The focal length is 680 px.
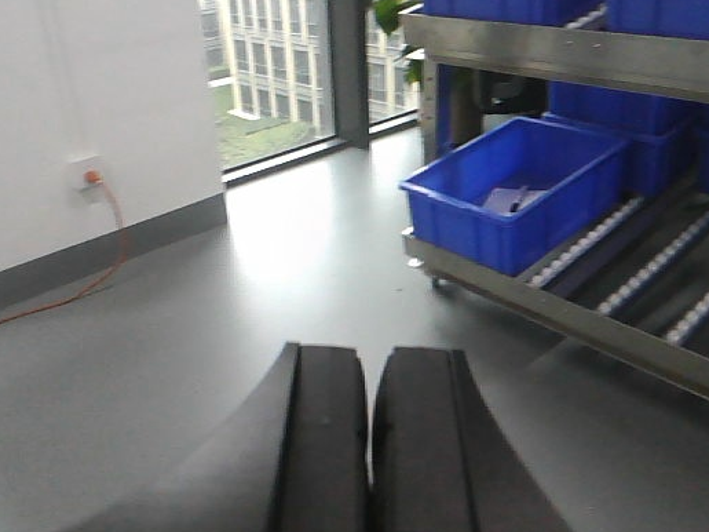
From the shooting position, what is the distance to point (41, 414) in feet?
4.594

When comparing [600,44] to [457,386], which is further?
[600,44]

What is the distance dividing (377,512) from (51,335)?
168.5 cm

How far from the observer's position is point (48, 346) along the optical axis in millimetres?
1566

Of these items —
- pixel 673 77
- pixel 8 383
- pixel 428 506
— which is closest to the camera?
pixel 428 506

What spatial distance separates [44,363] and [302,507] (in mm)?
1594

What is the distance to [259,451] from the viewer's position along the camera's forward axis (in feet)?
0.283

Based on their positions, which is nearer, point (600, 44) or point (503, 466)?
point (503, 466)

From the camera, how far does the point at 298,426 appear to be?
9.7 centimetres

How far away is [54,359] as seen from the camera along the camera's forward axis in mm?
1527

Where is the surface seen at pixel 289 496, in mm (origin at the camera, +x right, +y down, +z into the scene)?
(-8, 28, 83)

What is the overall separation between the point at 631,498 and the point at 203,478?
1301 mm

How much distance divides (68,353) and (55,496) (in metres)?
0.356

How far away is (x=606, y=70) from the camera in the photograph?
7.570 ft

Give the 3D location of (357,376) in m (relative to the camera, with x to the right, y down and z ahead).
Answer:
(0.000, 0.018, 0.110)

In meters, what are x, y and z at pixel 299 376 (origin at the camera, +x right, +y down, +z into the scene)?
(-0.009, 0.018, 0.109)

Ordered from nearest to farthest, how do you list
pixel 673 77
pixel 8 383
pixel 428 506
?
1. pixel 428 506
2. pixel 8 383
3. pixel 673 77

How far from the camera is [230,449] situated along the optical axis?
87 millimetres

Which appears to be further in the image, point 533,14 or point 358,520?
point 533,14

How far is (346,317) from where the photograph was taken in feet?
5.356

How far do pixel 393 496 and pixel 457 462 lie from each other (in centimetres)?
1.0

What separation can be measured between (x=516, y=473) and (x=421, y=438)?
1.3 cm

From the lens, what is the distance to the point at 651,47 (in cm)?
158.9
